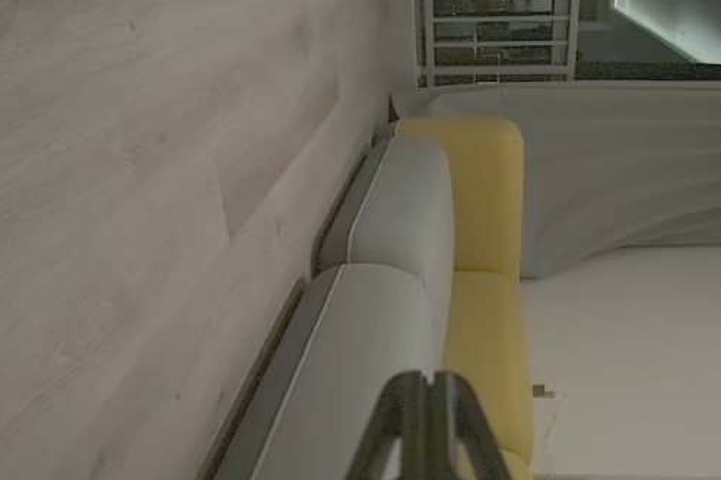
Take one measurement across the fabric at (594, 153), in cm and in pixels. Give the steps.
Real size ~ 93.2 cm
Edge pixels: (593, 81), (597, 252)
Size in the image = sqrt((597 - 593)**2 + (252 - 81)**2) = 171 px
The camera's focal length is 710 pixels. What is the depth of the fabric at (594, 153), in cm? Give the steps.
Depth = focal length * real size / size in the image = 710 * 93.2 / 171 = 387.0 cm
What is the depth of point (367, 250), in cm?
202.7
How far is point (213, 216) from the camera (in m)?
1.335
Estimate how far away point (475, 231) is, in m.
3.185
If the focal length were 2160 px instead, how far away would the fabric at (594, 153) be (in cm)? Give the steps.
Depth = focal length * real size / size in the image = 2160 * 93.2 / 171 = 1177.3 cm
